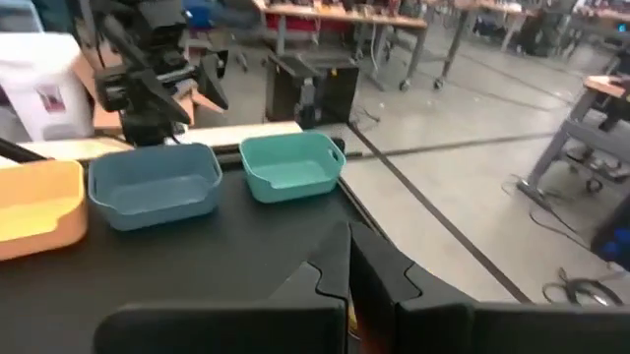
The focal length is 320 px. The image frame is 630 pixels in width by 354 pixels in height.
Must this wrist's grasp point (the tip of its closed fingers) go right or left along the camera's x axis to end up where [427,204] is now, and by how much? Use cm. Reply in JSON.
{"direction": "right", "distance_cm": 74.1}

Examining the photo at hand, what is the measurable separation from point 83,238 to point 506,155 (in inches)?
124.71

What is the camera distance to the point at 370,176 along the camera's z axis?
7.575 feet

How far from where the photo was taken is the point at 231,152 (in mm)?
741

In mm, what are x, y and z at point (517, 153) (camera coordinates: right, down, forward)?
(1863, -225, 2933)

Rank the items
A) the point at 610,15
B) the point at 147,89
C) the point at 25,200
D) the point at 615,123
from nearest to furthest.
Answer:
the point at 147,89, the point at 25,200, the point at 615,123, the point at 610,15

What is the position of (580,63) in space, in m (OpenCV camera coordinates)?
(4.100, -1.782, 4.903)

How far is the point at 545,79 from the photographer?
5.054 meters

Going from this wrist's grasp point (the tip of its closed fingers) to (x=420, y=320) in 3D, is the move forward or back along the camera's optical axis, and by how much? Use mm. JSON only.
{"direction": "back", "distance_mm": 61}

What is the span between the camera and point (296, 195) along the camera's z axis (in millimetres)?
654

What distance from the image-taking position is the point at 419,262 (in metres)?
1.705

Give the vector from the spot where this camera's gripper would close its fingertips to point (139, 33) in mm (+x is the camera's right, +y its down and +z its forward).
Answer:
(-234, -201, 290)

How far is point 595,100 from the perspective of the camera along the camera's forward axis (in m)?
2.078

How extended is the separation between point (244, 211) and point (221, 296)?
0.600ft

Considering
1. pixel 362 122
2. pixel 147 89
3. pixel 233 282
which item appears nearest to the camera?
pixel 147 89

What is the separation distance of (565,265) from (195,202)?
7.100 ft

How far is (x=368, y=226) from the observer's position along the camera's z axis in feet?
2.021

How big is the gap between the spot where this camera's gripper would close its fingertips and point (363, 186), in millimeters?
2110

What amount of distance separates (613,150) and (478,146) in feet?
3.328

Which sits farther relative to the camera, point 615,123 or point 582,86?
point 582,86

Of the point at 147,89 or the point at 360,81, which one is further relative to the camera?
the point at 360,81

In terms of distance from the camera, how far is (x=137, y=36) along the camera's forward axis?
402 millimetres

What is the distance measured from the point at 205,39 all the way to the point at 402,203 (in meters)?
2.789

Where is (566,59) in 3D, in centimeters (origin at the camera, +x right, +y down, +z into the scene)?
(406.2, -192.7, 512.3)

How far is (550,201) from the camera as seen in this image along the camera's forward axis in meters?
2.353

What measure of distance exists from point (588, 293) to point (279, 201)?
76.00 inches

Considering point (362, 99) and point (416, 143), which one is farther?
point (362, 99)
